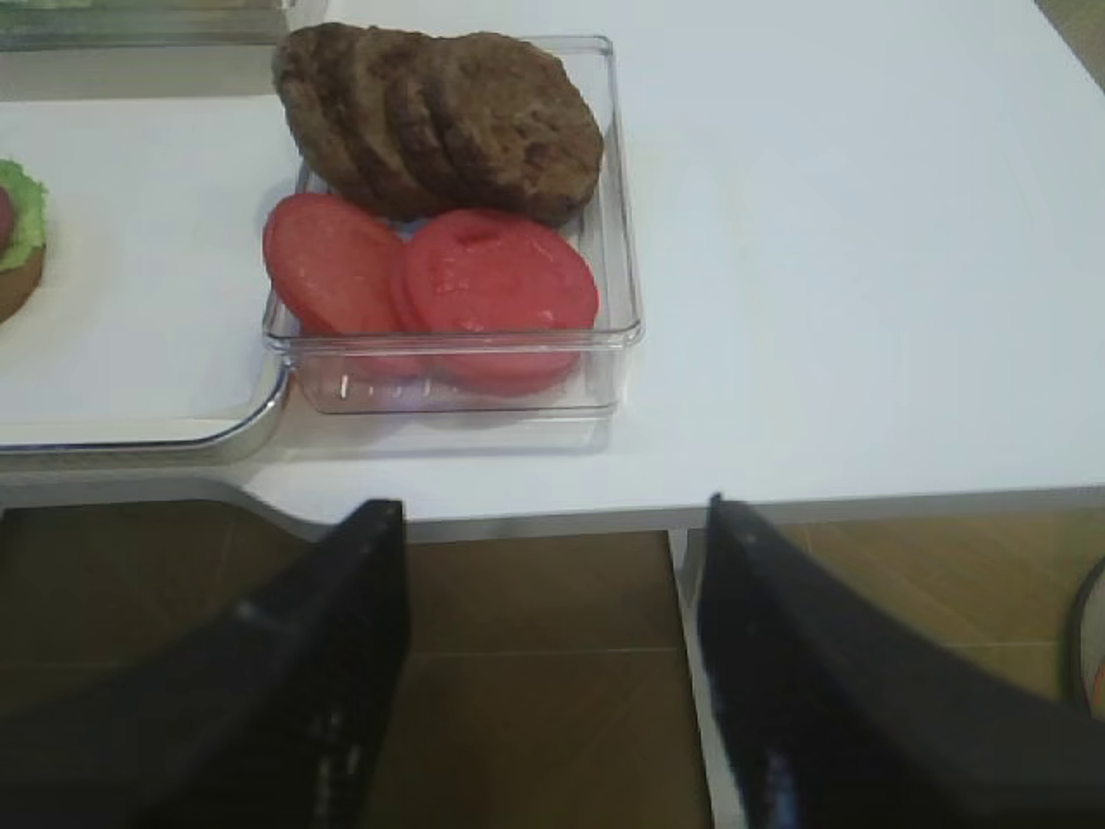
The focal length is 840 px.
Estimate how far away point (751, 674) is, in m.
0.096
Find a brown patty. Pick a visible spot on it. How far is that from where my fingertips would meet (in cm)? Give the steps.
Where the fingertips would meet: pixel (554, 561), depth ≈ 12.2 cm
Brown patty: pixel (520, 133), depth ≈ 36.4 cm
Forward = object depth - fingertip depth = 36.4 - 12.2 = 24.2 cm
Right of the fingertips ≈ -1.5 cm
Down from the fingertips ≈ -13.5 cm
Straight-line distance = √(forward² + right² + down²) = √(24.2² + (-1.5)² + (-13.5)²) = 27.8 cm
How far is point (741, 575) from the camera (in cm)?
9.8
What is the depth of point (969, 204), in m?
0.405
